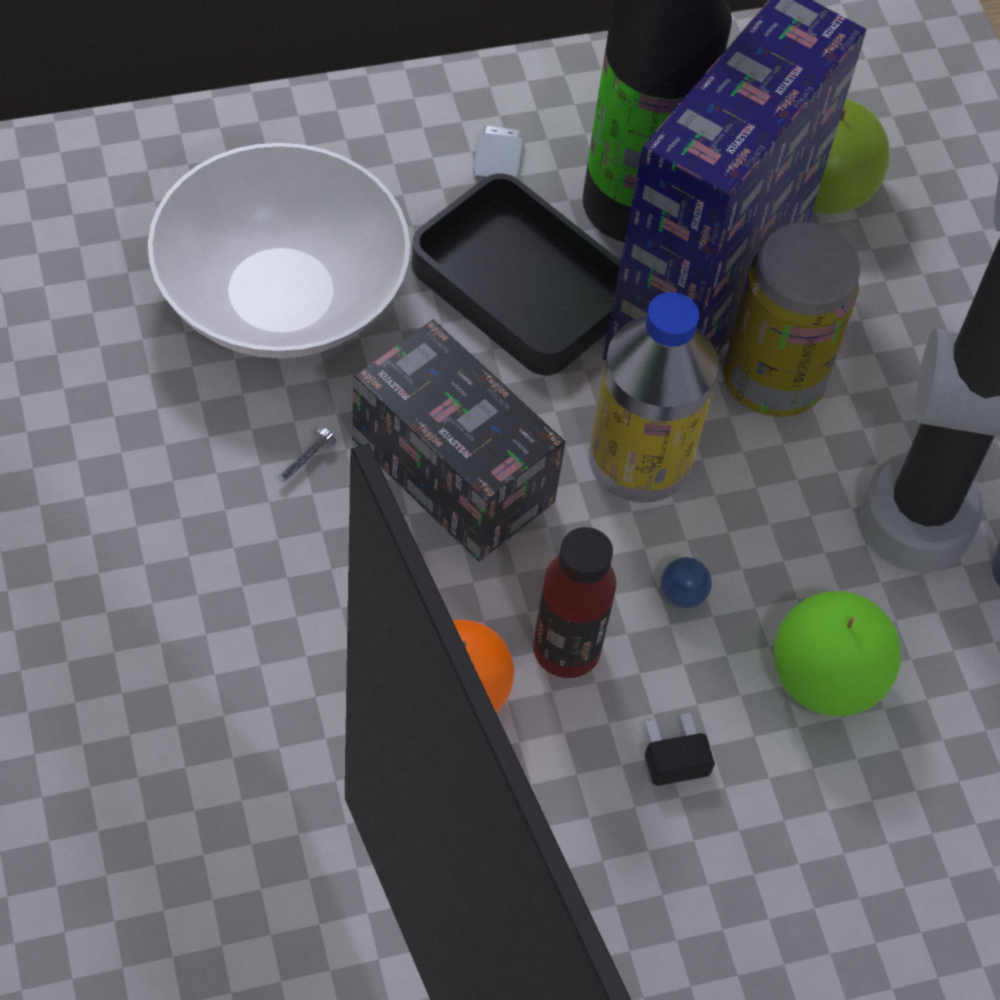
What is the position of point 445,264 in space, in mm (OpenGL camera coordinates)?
(-37, 160, -1492)

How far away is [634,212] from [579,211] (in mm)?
203

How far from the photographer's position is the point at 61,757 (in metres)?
1.290

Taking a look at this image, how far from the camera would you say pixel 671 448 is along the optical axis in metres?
1.355

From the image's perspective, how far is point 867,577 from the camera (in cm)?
139.0

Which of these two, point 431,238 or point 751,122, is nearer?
point 751,122

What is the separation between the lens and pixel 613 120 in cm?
142.6

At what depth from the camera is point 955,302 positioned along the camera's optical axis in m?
1.508

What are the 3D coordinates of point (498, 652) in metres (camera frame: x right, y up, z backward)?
(-0.001, -0.089, -1.286)

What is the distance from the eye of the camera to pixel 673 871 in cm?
127.9

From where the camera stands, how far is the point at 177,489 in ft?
4.559

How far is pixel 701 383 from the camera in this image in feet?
4.316

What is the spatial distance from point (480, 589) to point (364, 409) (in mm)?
134

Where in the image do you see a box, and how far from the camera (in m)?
[456, 439], 1.335 m

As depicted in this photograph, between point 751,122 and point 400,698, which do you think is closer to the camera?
point 400,698

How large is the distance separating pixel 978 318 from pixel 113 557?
1.783 ft

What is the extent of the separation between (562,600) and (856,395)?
1.016ft

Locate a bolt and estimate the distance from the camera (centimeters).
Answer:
(321, 442), 140.4 centimeters
